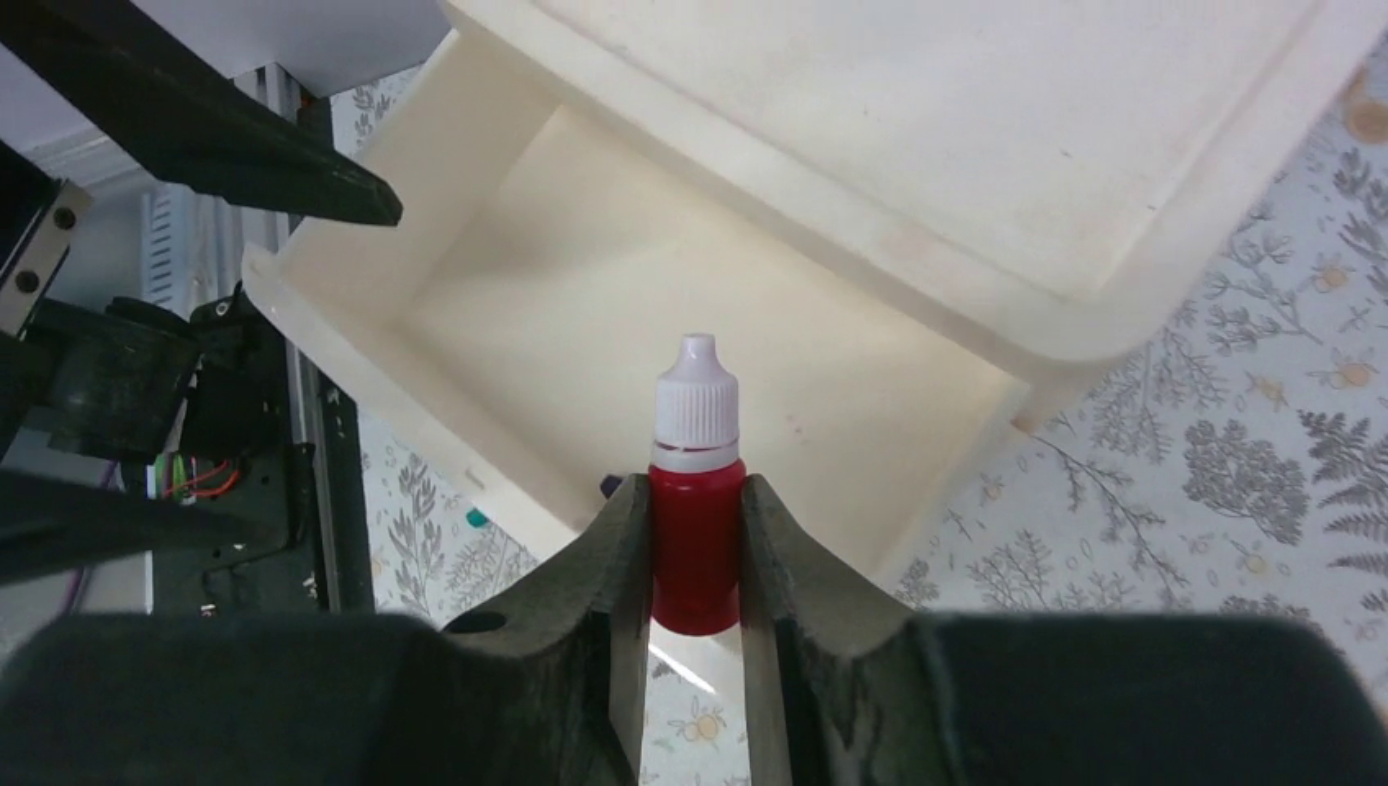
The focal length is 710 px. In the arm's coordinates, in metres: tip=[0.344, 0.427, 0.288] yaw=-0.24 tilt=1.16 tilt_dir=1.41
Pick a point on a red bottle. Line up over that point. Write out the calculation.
Red bottle: at (696, 465)
Where the gripper would land: (696, 488)
Offset right in the picture ≈ 0.004 m
Offset up in the picture ≈ 0.002 m
Picture right, in the arm's axes = (cos(yaw), sin(yaw)) = (cos(-0.24), sin(-0.24)) = (0.971, -0.238)
Picture up, in the arm's axes = (-sin(yaw), cos(yaw)) = (0.238, 0.971)
Move = offset right × picture right + offset up × picture up = 0.004 × (0.971, -0.238) + 0.002 × (0.238, 0.971) = (0.004, 0.001) m
New position = tip + move = (0.344, 0.427) + (0.004, 0.001) = (0.348, 0.428) m
Distance to move = √(0.004² + 0.001²) = 0.004 m
Lined up before moving (within 0.02 m)? 0.004 < 0.02, so yes
